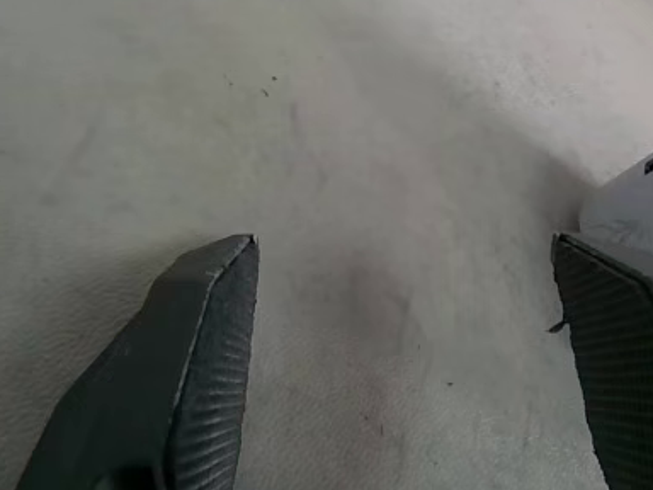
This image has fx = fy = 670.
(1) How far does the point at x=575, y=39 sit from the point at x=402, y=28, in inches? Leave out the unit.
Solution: 4.7
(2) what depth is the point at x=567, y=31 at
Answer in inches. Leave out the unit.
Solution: 10.7
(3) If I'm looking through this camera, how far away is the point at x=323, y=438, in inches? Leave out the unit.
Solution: 4.1
